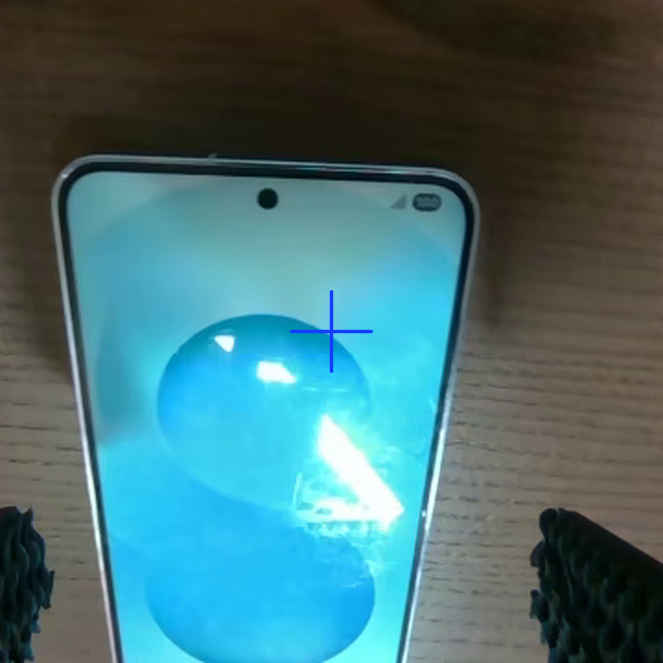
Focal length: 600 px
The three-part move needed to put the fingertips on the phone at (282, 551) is three millimetres left, twenty-five millimetres down and twenty-two millimetres forward.
